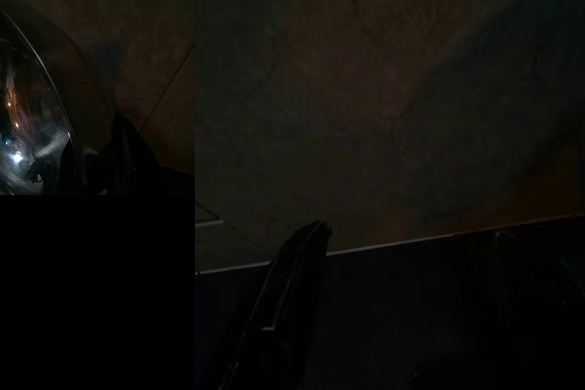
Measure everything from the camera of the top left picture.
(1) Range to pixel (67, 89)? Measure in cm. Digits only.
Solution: 6.1
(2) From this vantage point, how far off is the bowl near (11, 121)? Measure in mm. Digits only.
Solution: 157
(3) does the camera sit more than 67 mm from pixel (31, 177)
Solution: Yes
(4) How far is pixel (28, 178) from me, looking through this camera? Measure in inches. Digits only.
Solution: 6.4
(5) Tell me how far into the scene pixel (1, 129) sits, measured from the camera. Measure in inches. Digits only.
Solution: 6.5
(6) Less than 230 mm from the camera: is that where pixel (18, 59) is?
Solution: Yes
